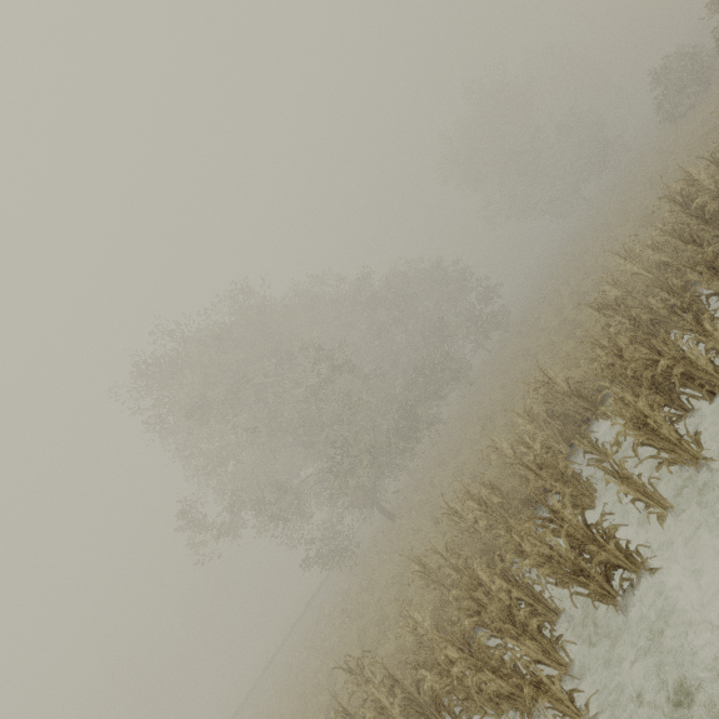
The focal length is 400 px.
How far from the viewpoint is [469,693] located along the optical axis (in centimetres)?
599

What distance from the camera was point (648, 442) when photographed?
20.4ft

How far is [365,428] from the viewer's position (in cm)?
2697

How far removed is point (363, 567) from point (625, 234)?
71.4 feet

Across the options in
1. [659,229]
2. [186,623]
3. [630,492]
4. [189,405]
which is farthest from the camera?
[186,623]

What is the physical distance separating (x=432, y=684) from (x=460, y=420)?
20.8 meters

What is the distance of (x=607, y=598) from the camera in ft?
18.5

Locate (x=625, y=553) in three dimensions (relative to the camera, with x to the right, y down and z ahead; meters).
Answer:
(3.63, 2.63, 5.40)

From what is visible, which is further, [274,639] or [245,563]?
[245,563]

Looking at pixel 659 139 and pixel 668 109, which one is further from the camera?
pixel 659 139

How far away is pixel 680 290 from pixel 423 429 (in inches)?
690

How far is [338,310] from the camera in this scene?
30229 millimetres

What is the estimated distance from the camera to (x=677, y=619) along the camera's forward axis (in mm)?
5143

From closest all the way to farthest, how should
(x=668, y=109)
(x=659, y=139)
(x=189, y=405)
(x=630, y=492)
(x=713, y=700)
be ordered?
(x=713, y=700), (x=630, y=492), (x=189, y=405), (x=668, y=109), (x=659, y=139)

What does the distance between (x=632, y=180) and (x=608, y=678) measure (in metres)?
30.8

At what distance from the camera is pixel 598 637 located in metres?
6.00

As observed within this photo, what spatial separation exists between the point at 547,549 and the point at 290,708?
1625 centimetres

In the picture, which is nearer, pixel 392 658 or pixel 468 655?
pixel 468 655

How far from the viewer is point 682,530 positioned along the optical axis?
5.85 meters
